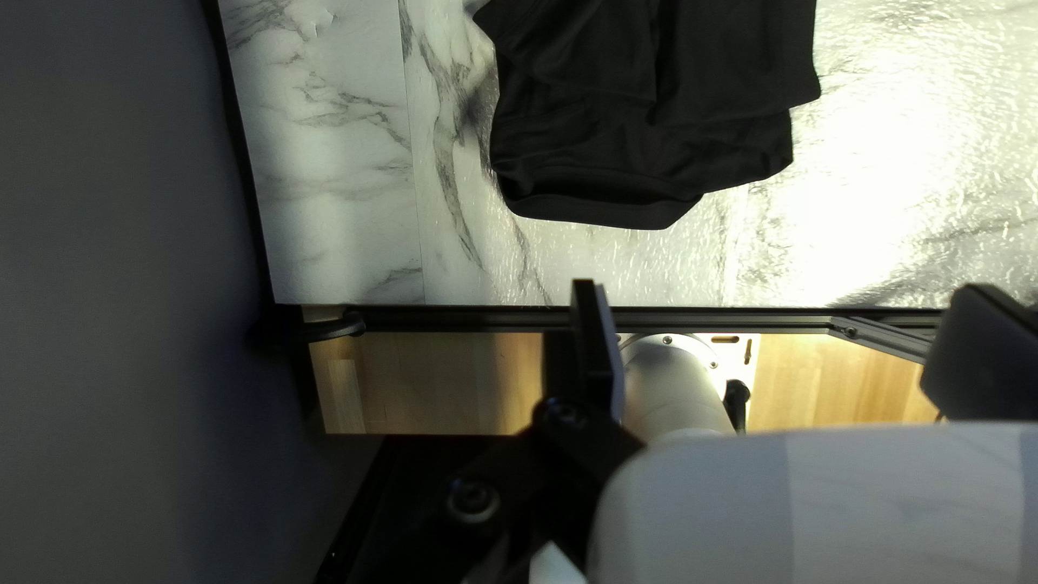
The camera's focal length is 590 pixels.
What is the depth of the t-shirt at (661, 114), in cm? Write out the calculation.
Actual size ≈ 24.7 cm
Opposite edges: (494, 114), (788, 114)
Size in the image = 788 - 494 = 294 px
Distance = focal length * actual size / size in the image = 590 * 24.7 / 294 = 49.6 cm
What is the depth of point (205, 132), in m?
0.519
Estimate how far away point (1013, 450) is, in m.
0.073
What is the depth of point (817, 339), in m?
0.590
